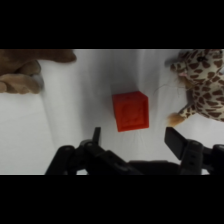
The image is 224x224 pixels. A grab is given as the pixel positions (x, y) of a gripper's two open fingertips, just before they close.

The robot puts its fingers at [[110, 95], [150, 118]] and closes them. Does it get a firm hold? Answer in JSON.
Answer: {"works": true}

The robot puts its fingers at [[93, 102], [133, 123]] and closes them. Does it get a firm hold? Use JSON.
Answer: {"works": false, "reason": "finger_hits_object"}

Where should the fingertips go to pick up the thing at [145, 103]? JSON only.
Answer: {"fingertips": [[109, 112], [150, 107]]}

